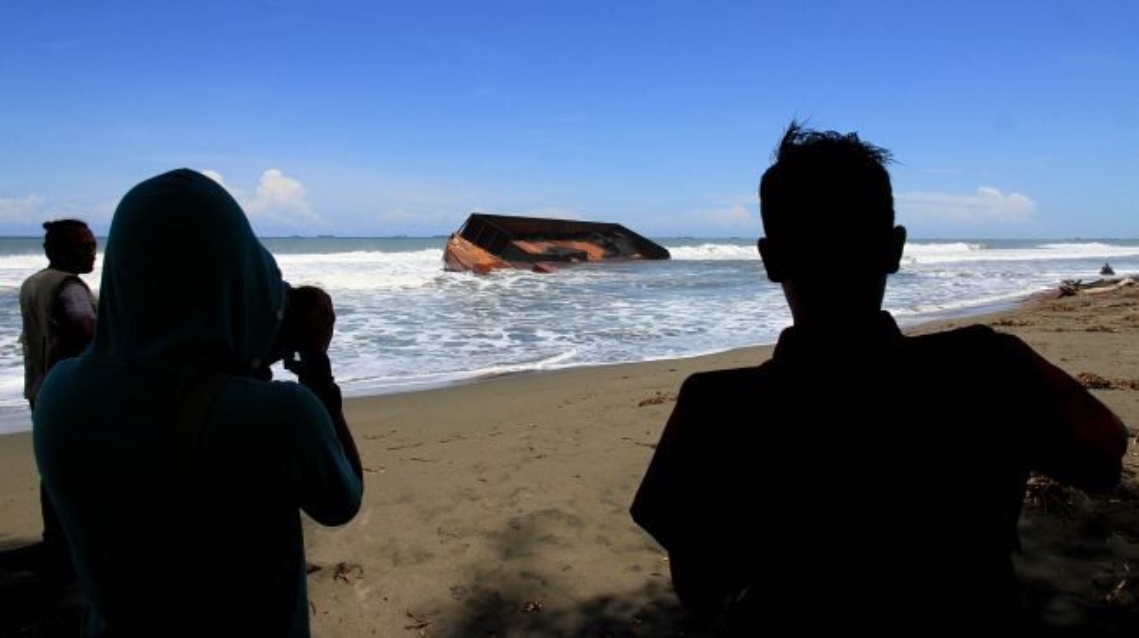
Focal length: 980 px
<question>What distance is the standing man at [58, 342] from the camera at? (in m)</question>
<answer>4.41 m</answer>
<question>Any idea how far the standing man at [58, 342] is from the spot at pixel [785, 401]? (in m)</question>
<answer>3.77 m</answer>
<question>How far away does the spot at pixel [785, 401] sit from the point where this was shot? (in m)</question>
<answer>1.76 m</answer>
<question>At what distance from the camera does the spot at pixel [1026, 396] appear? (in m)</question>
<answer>1.76 m</answer>
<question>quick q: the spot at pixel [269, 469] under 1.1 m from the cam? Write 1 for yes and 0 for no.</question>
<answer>0</answer>
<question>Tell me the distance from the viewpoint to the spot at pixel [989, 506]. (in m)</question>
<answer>1.76 m</answer>
